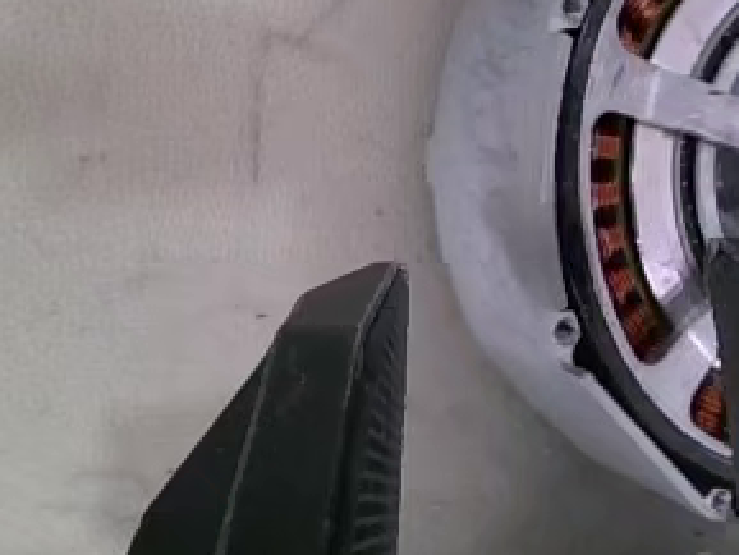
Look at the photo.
- Distance of pixel (x=162, y=106) from the lens (millimeters)? Number only.
= 119
- depth of pixel (x=269, y=8)
Use millimeters. Number only.
= 122
- what is distance of pixel (x=609, y=139) to the camera
Use millimeters. Number only.
= 116
- camera to pixel (x=374, y=285) distance pls
Use millimeters. Number only.
= 91
- How far into the scene is pixel (x=75, y=528), counting from the camera (millimeters)? Number only.
= 123
